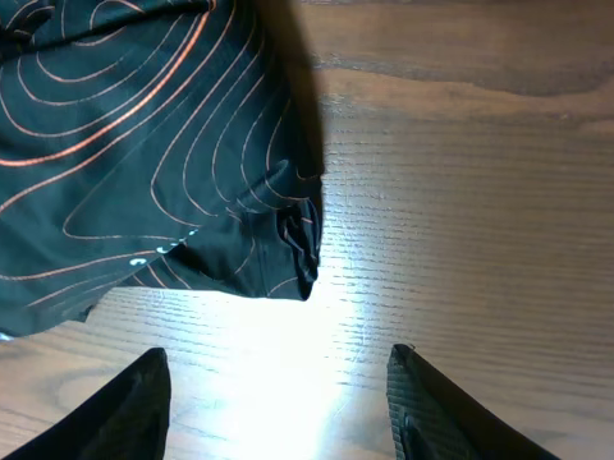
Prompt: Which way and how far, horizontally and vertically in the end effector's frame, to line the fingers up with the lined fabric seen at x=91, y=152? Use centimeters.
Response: left by 7.6 cm, then up by 2.9 cm

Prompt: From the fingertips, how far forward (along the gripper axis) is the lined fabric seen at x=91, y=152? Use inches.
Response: 3.7 in

